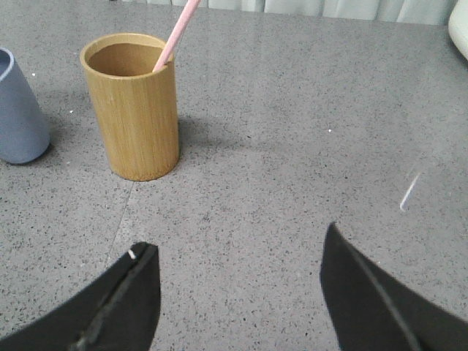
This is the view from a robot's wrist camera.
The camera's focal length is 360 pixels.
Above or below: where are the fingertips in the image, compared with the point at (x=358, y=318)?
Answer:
In the image, the fingertips are above the point at (x=358, y=318).
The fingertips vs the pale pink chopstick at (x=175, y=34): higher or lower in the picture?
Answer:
The fingertips are lower in the picture.
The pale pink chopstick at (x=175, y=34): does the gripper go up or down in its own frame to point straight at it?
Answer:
Shift up.
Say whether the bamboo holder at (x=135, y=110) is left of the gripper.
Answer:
Yep.
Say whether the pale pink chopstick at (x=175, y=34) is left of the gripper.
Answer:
Yep.
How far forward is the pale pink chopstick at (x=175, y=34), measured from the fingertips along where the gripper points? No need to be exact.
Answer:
The pale pink chopstick at (x=175, y=34): 22 cm.
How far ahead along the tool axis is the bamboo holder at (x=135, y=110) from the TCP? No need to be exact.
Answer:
The bamboo holder at (x=135, y=110) is 22 cm ahead.
